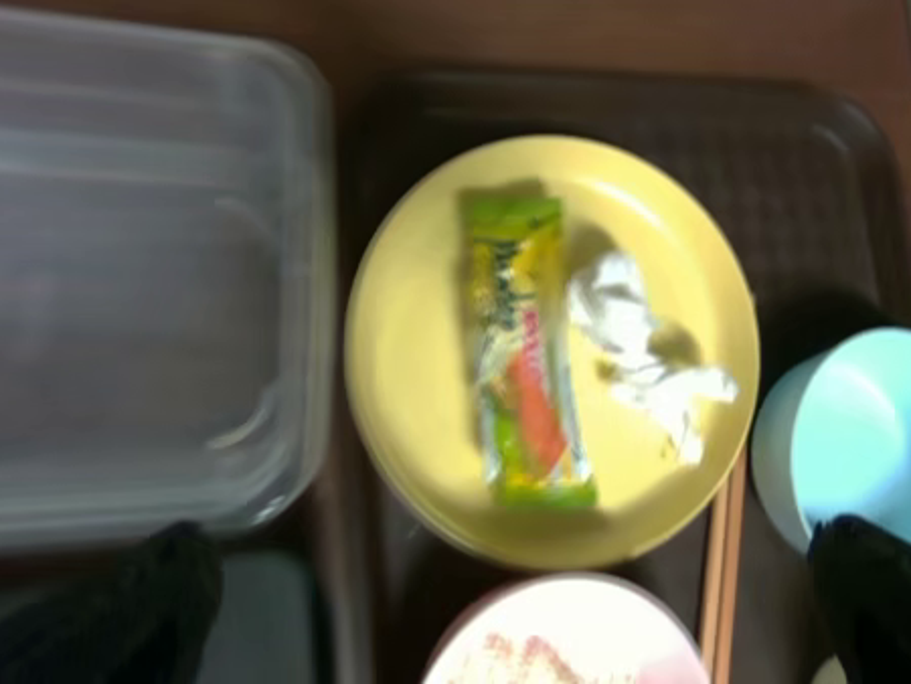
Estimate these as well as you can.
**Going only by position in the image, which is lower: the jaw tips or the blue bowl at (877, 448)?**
The jaw tips

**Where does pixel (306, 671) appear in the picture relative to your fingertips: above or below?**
Below

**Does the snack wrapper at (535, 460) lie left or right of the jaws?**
Right

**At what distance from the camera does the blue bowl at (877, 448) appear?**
Around 33.4 cm

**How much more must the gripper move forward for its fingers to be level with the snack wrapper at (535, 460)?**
Around 14.9 cm

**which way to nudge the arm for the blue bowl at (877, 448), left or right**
Right

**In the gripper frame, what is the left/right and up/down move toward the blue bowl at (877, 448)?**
18.7 cm to the right; 13.3 cm down

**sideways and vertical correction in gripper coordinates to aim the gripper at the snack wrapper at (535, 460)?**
1.0 cm to the right; 10.0 cm down

